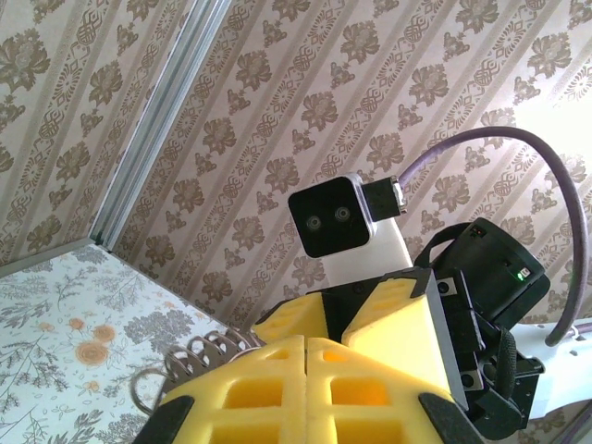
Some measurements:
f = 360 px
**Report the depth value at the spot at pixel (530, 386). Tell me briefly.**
26.5 cm from the camera.

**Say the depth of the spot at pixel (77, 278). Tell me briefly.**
I'd say 57.7 cm.

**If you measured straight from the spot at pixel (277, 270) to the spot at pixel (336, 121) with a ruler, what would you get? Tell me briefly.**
Close to 30.9 cm.

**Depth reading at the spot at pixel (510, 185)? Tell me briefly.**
The spot at pixel (510, 185) sits about 64.0 cm away.

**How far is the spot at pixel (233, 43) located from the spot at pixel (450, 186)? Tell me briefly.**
~47.1 cm

